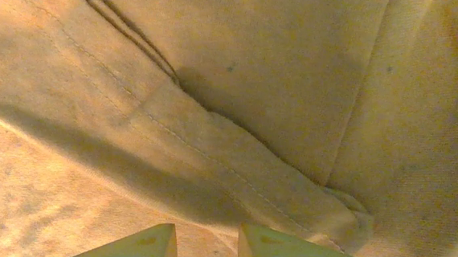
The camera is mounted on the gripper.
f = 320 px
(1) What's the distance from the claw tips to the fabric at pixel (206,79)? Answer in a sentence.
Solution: From the fingertips, the distance to the fabric at pixel (206,79) comes to 52 millimeters.
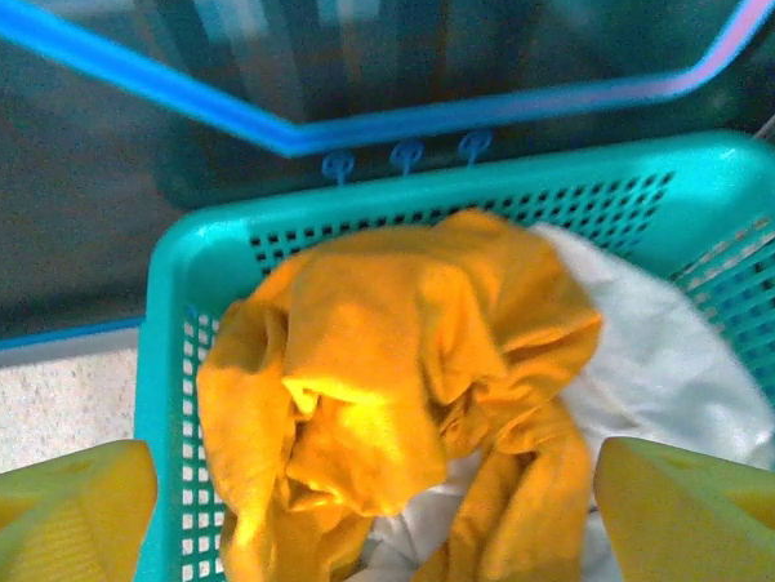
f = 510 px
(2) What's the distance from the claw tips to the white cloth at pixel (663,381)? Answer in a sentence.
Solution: From the fingertips, the distance to the white cloth at pixel (663,381) comes to 239 millimeters.
